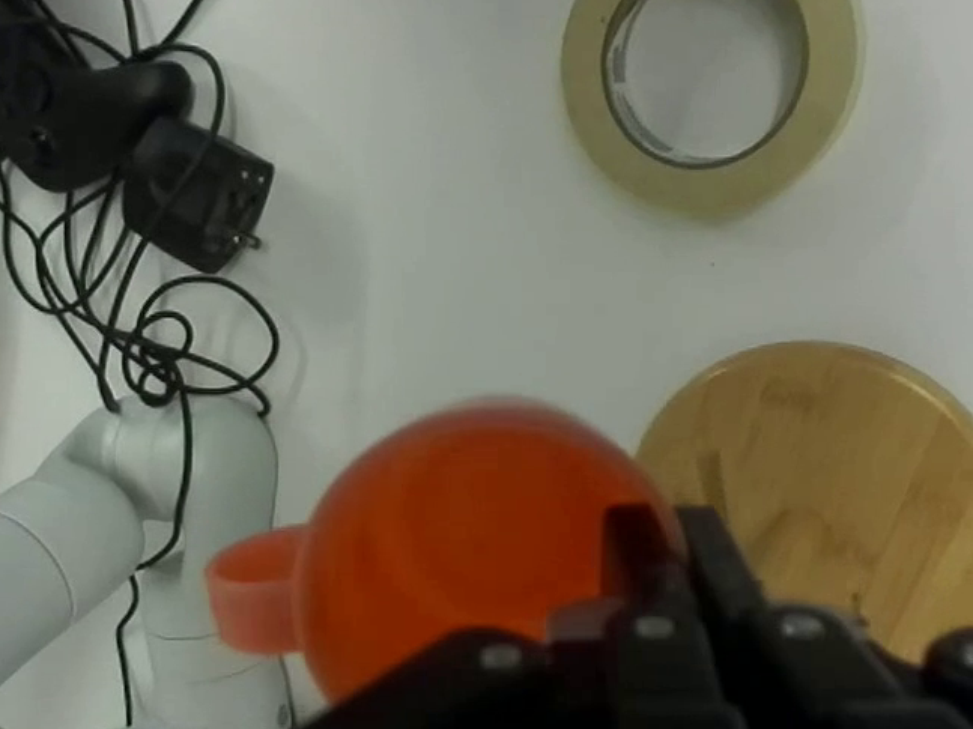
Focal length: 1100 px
Where would you grab the black plug @ (193, 188), its left or right side, to pull it out toward the nearest side edge of the image? left
Would pulling the cup @ (450, 541) toward the black plug @ (193, 188) mean dragging it to the right in the image? no
If the two objects were slid sideways until they lined up along the camera's line of sight, which would be blocked from view, the black plug @ (193, 188) or the cup @ (450, 541)? the black plug
